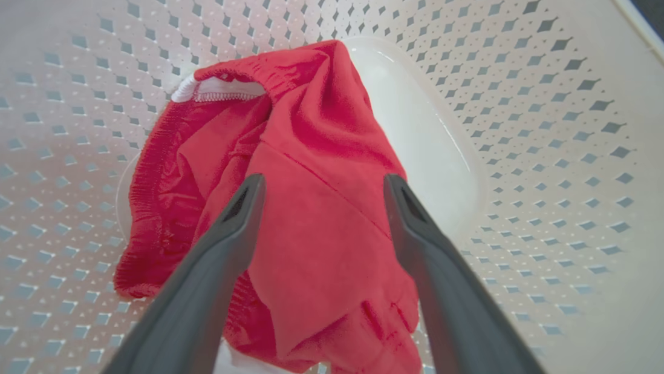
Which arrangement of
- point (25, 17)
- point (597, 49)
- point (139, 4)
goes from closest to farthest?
point (25, 17)
point (139, 4)
point (597, 49)

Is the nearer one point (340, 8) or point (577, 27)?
point (577, 27)

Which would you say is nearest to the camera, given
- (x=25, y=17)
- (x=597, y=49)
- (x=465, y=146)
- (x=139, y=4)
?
(x=25, y=17)

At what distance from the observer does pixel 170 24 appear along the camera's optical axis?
12.9 centimetres

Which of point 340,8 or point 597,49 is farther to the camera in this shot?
point 340,8

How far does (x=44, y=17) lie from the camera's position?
0.283ft

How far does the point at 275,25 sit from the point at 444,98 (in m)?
0.125

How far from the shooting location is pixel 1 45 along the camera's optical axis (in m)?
0.076

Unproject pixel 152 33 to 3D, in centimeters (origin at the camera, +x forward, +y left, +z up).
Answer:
(12.6, 8.3, 7.1)

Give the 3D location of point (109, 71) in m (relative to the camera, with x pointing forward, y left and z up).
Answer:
(0.120, 0.098, 0.051)

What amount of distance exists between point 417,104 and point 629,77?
0.109 m

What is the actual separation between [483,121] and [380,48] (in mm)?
87

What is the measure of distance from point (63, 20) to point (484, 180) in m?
0.239

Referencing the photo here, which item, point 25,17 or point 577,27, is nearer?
point 25,17

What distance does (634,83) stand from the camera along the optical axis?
0.127 metres

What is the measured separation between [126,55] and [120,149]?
45mm

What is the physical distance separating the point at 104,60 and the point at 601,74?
0.225 metres

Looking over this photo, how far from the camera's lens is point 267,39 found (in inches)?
6.87

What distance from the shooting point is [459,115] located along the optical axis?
21.0 cm

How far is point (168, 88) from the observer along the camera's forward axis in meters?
0.152

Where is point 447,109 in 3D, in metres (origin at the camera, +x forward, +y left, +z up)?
(0.212, -0.082, 0.056)

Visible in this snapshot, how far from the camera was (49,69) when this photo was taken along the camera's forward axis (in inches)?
3.70

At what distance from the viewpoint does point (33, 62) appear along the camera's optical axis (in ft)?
0.288
